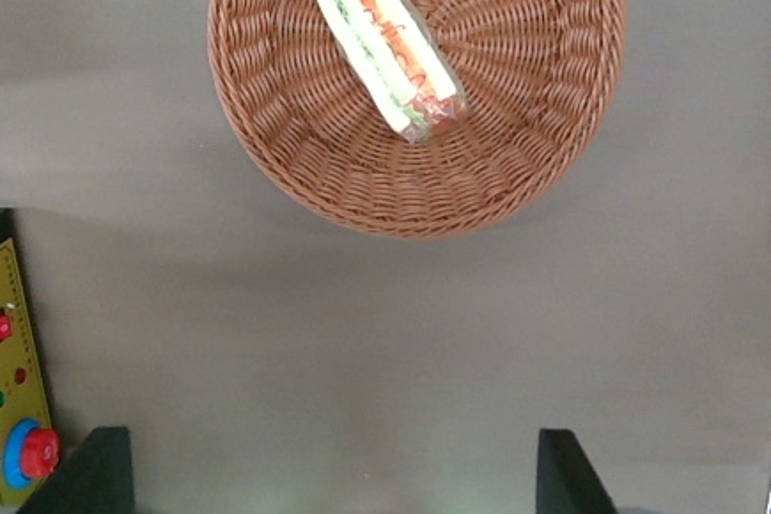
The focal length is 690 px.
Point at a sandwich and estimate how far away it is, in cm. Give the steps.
Position in the image: (389, 46)
Endpoints: (351, 64), (419, 22)
Apparent size = √((419 − 351)² + (64 − 22)²) = 80 px
True size ≈ 5.2 cm
Depth = focal length × true size ÷ apparent size = 690 × 5.2 ÷ 80 = 44.9 cm
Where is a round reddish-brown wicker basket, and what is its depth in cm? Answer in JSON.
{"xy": [530, 140], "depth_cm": 53.7}
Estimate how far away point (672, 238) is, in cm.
59.1
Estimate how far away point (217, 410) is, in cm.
65.4
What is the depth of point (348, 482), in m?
0.680
